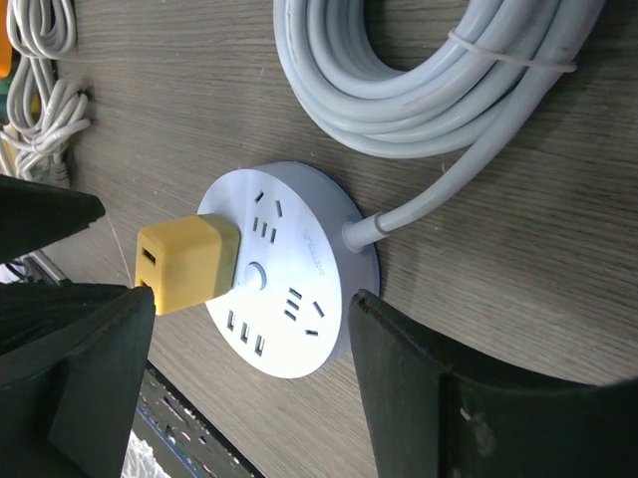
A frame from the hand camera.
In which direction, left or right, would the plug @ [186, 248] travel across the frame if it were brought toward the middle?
right
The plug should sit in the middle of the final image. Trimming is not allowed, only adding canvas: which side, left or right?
left
